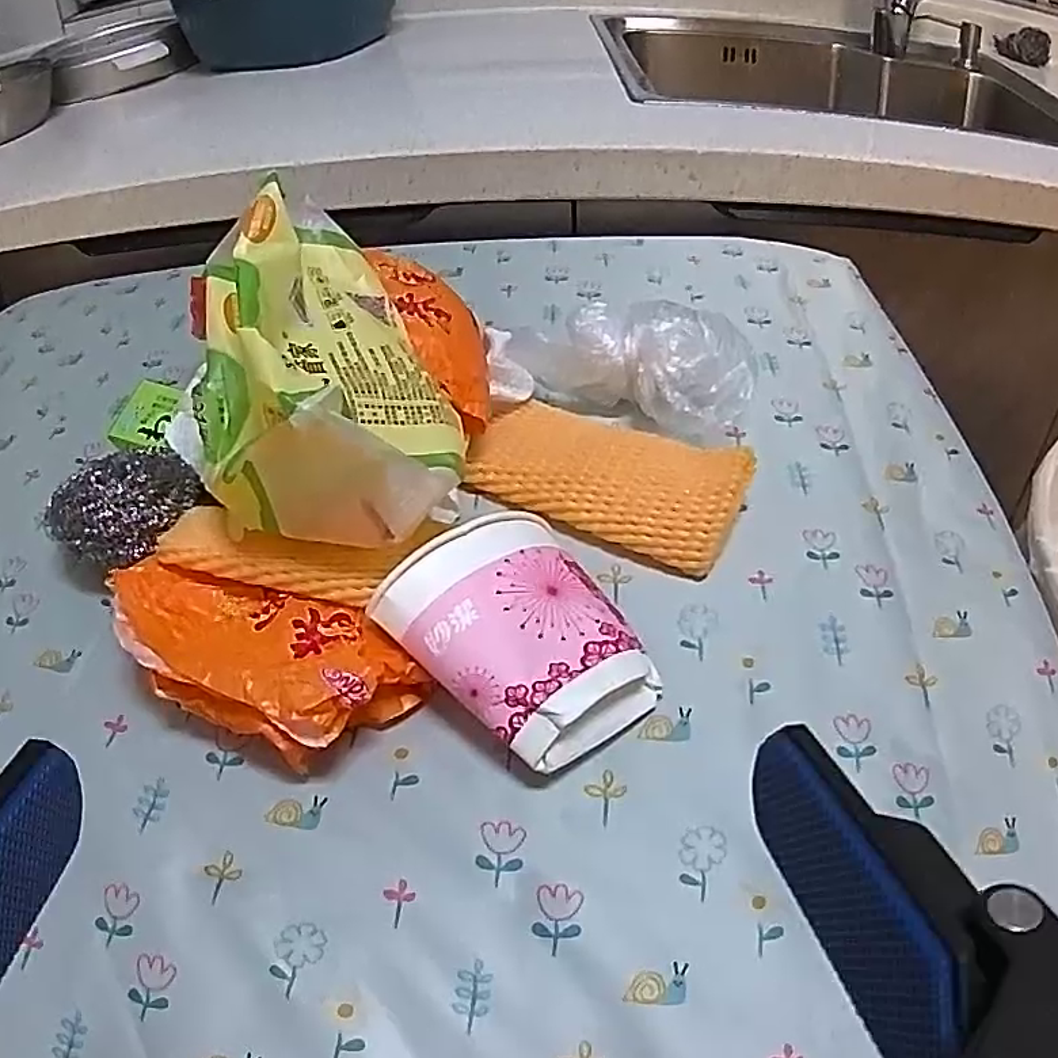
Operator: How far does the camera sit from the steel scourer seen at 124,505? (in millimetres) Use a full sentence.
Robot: Looking through the camera, the steel scourer seen at 124,505 is about 353 millimetres away.
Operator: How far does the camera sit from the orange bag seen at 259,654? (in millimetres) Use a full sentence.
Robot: Looking through the camera, the orange bag seen at 259,654 is about 293 millimetres away.
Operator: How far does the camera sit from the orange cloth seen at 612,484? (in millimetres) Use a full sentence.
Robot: Looking through the camera, the orange cloth seen at 612,484 is about 353 millimetres away.
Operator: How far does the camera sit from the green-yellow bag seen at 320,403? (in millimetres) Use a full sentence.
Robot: Looking through the camera, the green-yellow bag seen at 320,403 is about 267 millimetres away.
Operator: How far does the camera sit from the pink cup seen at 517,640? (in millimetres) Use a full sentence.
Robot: Looking through the camera, the pink cup seen at 517,640 is about 282 millimetres away.
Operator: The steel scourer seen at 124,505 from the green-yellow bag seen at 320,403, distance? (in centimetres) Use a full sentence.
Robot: The distance of the steel scourer seen at 124,505 from the green-yellow bag seen at 320,403 is about 13.3 centimetres.
